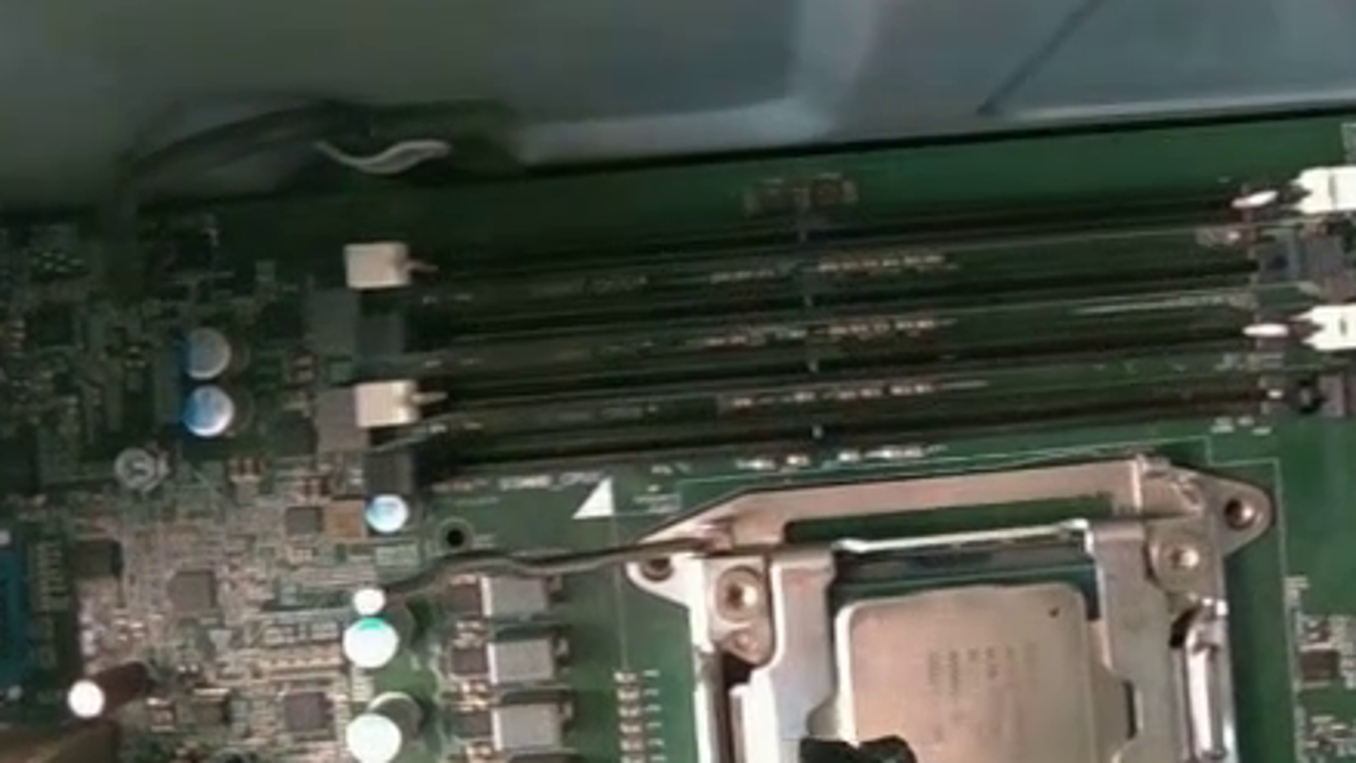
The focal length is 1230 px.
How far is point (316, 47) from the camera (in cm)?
13.5
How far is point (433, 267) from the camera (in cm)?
19.3
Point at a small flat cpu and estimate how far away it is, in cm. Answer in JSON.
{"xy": [986, 696], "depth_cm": 18.7}
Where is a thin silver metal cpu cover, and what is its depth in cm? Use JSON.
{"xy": [1187, 622], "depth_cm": 19.1}
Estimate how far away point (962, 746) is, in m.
0.19
